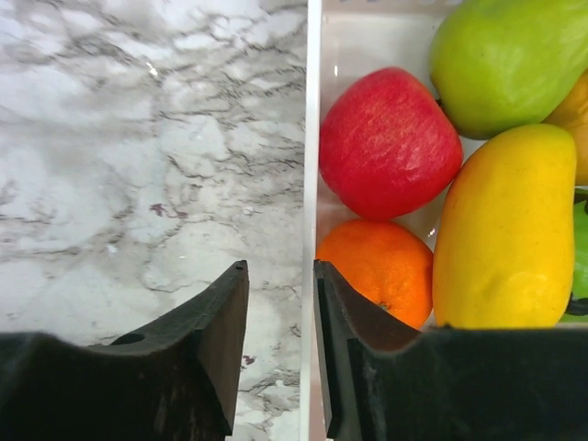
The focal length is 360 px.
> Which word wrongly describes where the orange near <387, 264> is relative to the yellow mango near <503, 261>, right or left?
Right
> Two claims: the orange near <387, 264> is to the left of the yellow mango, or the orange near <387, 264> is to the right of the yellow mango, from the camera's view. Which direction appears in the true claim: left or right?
Left
